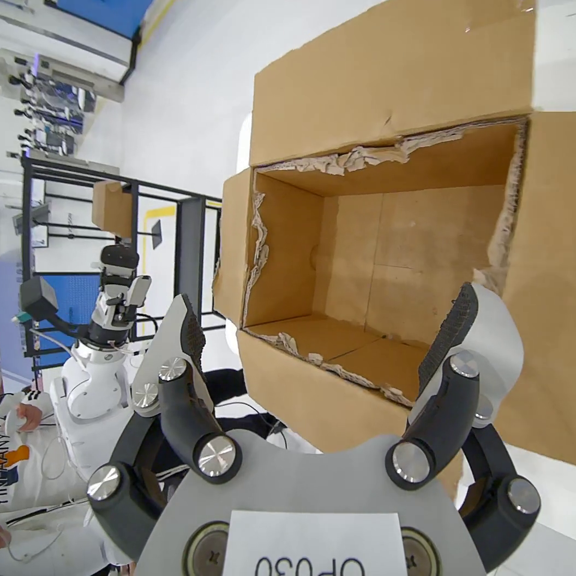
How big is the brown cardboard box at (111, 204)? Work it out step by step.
Actual span ≈ 22.0 cm
Opposite edges: (111, 181), (111, 233)
Span in the image = 233 - 181 = 52 px
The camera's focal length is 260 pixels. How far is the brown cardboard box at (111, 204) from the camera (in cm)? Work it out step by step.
Distance from the camera = focal length · actual span / span in the image = 260 · 22.0 / 52 = 110.0 cm
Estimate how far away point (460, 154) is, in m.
0.227
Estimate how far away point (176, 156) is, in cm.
231.9
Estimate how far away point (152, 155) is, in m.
2.688
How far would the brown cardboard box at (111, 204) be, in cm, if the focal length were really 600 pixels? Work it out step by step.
Distance from the camera = focal length · actual span / span in the image = 600 · 22.0 / 52 = 253.8 cm
